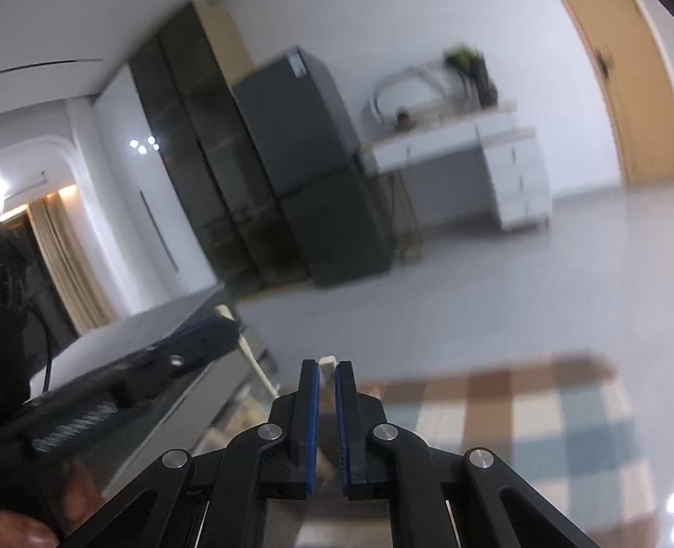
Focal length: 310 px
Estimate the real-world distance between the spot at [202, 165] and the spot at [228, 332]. About 2.10 m.
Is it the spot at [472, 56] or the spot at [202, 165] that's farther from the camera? The spot at [202, 165].
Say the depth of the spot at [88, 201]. About 2.09 m.
